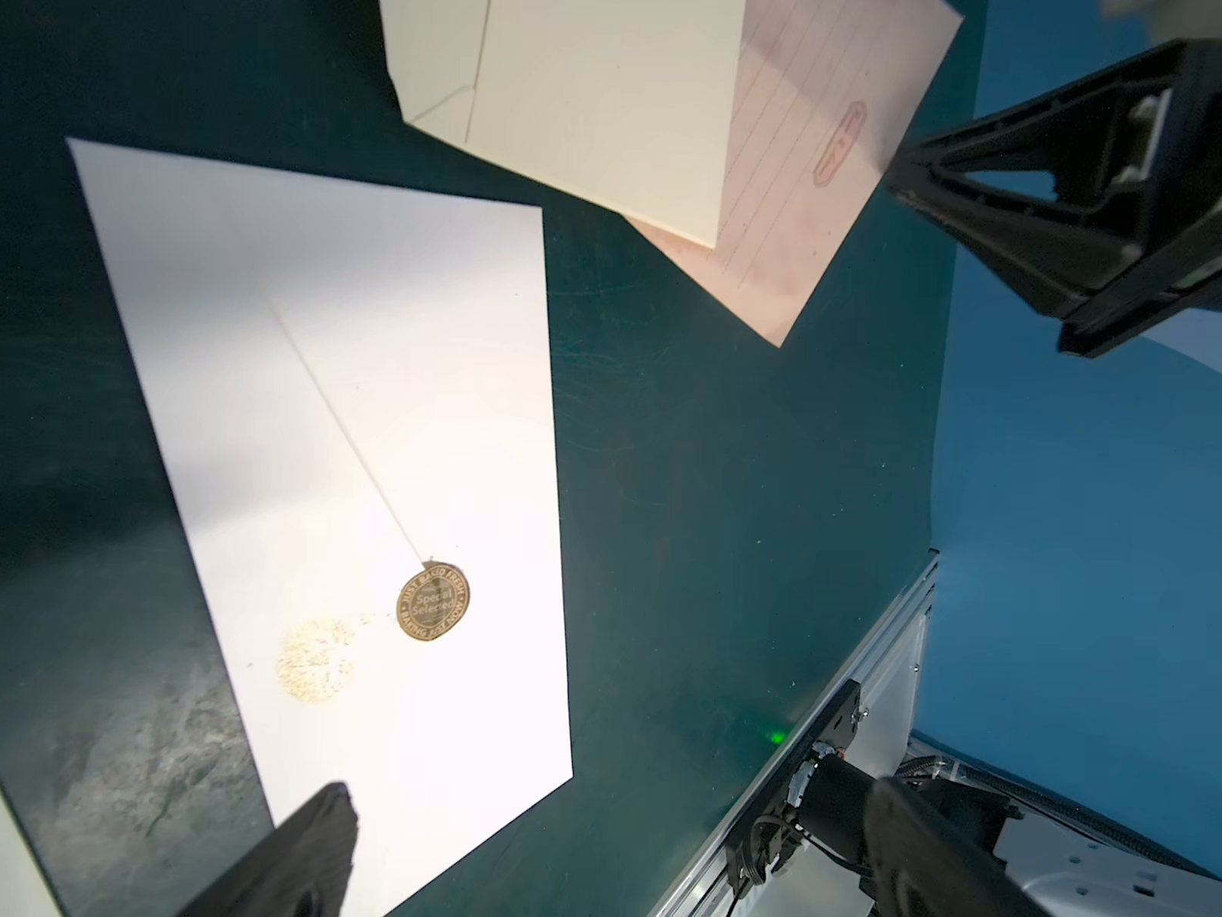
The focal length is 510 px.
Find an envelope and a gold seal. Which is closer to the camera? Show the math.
Envelope: pixel (337, 319), depth ~ 13.3 cm
Gold seal: pixel (434, 594), depth ~ 17.0 cm
Compare the depths: 13.3 < 17.0
Answer: envelope
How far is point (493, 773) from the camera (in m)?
0.205
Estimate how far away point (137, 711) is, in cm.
12.4
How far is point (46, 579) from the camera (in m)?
0.108
